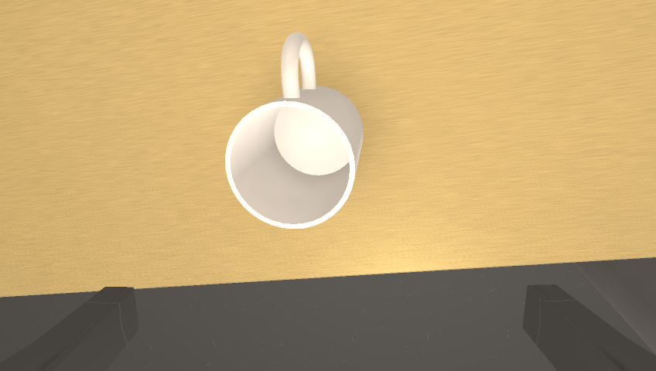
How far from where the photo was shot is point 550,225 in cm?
33.0

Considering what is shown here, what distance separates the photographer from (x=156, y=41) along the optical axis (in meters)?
0.324

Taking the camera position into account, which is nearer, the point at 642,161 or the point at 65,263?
the point at 642,161

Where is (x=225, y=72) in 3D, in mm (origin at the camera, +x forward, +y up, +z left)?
(325, 90, 81)

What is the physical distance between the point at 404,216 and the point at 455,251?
0.053 metres

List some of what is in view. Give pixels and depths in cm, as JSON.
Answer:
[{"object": "mug", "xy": [295, 148], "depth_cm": 33.3}]

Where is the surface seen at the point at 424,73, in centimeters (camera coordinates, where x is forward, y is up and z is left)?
(30.7, 8.3, -7.2)

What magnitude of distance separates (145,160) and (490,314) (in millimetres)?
1235

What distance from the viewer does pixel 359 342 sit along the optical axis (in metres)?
1.394

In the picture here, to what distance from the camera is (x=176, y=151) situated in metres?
0.351

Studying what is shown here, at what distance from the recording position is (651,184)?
31.1 cm

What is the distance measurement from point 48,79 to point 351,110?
0.259 meters

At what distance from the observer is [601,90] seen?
0.296 m

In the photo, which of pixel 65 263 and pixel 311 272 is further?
pixel 65 263

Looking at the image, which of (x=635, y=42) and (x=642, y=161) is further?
(x=642, y=161)

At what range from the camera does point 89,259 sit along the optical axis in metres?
0.397

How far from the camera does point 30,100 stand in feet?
1.159

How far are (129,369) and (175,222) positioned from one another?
1.492m
